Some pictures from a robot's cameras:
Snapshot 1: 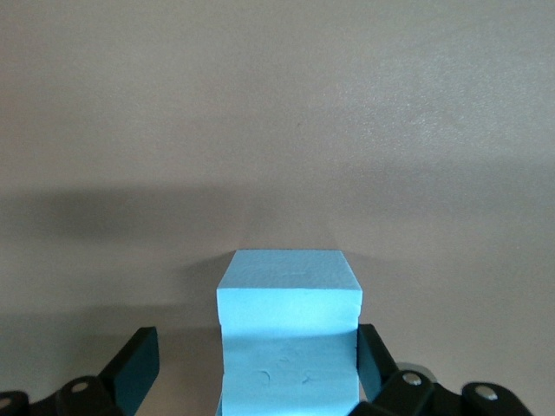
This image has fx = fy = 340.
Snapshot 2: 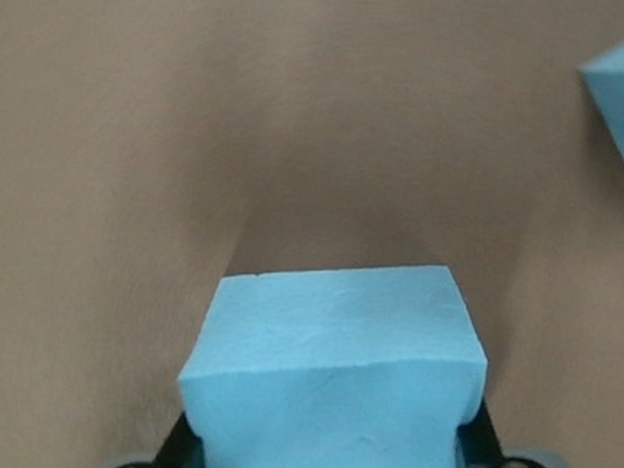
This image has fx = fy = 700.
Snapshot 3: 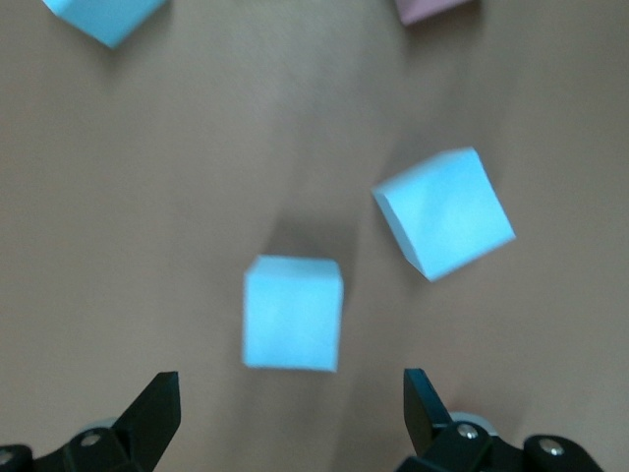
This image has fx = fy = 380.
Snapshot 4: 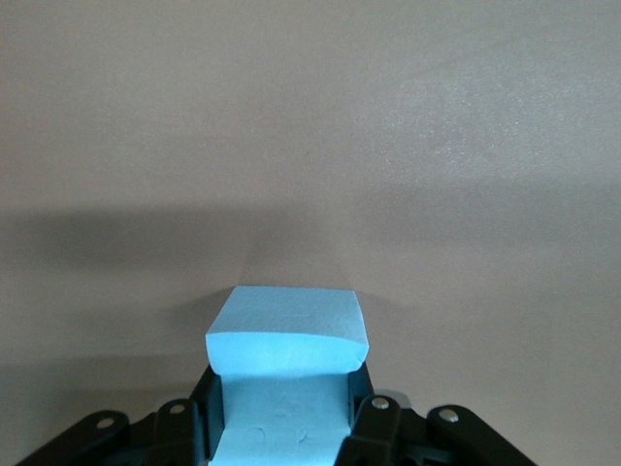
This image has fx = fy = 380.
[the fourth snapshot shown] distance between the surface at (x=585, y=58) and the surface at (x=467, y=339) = 0.147 meters.
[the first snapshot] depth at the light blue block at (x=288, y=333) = 0.141 meters.
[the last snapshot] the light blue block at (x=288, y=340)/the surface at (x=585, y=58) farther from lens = The surface at (x=585, y=58).
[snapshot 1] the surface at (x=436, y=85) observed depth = 0.180 meters.
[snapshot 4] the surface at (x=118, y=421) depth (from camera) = 0.106 meters.
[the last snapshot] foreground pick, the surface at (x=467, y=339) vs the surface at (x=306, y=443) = The surface at (x=306, y=443).
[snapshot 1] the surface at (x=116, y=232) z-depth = 0.195 meters.
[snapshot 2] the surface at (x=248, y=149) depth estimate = 0.180 meters.
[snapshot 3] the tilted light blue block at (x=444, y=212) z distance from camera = 0.231 meters.
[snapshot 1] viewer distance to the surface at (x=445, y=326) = 0.200 meters.
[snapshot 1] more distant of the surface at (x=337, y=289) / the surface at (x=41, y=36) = The surface at (x=41, y=36).
